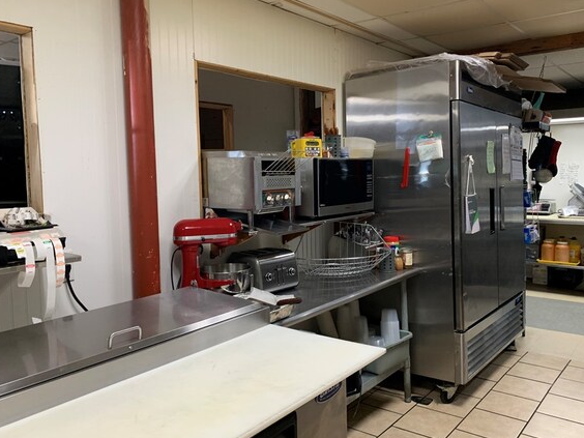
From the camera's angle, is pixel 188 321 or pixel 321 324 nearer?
pixel 188 321

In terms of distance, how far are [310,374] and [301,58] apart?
2.31 meters

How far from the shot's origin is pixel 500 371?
3.70 metres

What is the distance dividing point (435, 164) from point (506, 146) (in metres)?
0.88

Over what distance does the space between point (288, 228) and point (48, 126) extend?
3.85 feet

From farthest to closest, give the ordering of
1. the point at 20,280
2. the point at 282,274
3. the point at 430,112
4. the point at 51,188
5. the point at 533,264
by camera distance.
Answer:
1. the point at 533,264
2. the point at 430,112
3. the point at 282,274
4. the point at 51,188
5. the point at 20,280

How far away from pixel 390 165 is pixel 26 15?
222cm

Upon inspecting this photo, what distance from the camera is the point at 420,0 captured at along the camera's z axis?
119 inches

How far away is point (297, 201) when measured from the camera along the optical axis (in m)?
2.68

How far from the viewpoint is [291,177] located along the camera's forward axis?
2.61 m

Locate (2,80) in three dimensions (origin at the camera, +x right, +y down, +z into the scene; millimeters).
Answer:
(-1205, -579, 2163)

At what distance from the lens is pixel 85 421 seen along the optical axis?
4.25ft

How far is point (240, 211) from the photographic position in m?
2.53

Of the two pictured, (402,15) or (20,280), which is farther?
(402,15)

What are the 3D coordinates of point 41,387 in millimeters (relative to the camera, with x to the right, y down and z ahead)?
(-649, 438, 1353)

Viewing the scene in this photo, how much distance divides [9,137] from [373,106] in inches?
87.1

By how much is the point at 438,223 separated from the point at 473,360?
0.95 metres

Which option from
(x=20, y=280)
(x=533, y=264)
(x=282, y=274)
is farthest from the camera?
(x=533, y=264)

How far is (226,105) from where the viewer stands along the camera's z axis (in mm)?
4454

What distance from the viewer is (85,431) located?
125 centimetres

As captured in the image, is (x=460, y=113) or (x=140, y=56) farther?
(x=460, y=113)

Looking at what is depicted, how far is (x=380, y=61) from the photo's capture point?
12.6 feet

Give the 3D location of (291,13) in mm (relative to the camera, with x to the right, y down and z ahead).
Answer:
(-2, -1278, 3184)
